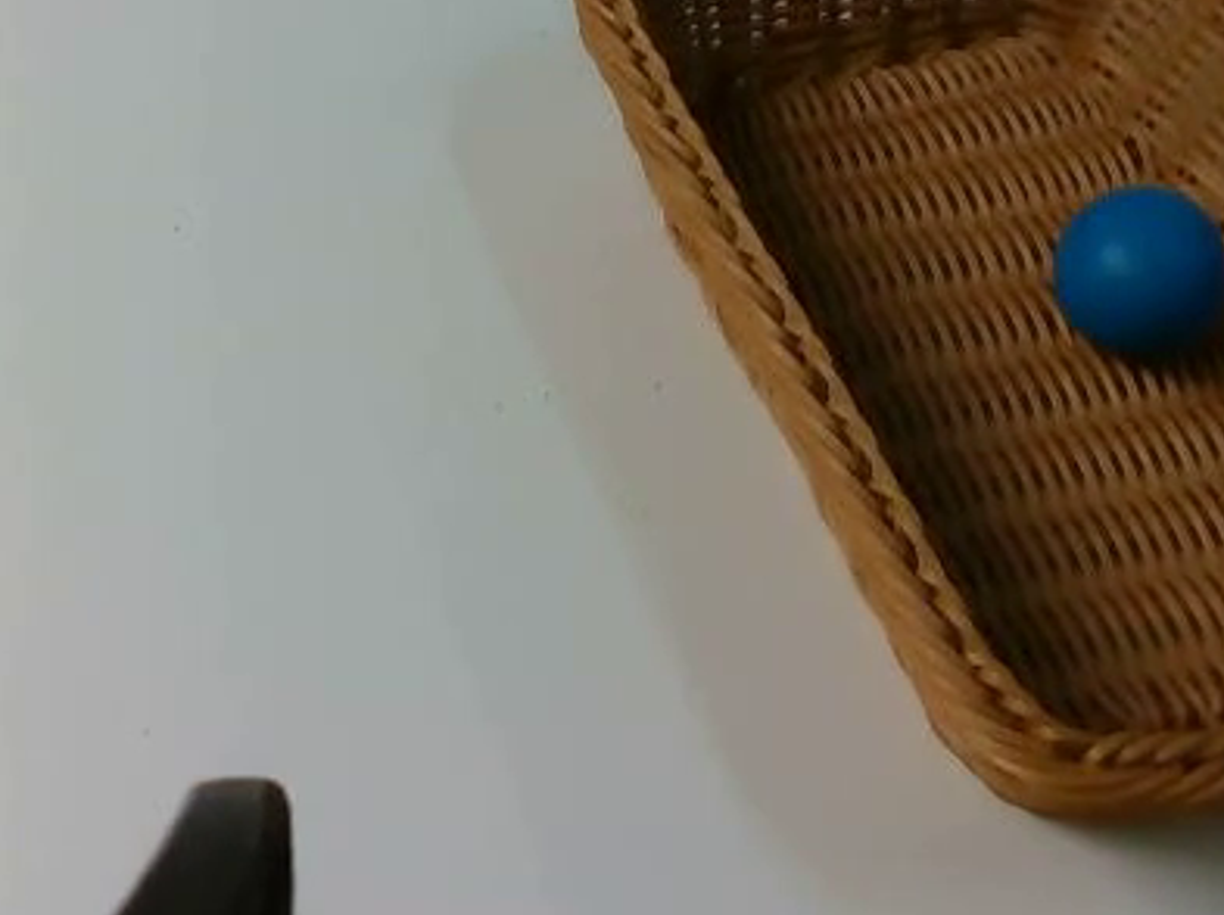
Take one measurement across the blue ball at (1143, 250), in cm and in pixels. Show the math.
Physical size ≈ 4.4 cm
Endpoints: (1143, 188), (1143, 356)
Size in the image = 356 - 188 = 168 px
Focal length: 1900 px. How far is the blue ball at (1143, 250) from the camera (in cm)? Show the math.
Depth = focal length × physical size / size in the image = 1900 × 4.4 / 168 = 49.8 cm
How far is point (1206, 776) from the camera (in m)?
0.377
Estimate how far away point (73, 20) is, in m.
0.614
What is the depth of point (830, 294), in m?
0.531
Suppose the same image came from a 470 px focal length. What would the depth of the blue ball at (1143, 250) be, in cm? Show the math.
Depth = focal length × physical size / size in the image = 470 × 4.4 / 168 = 12.3 cm
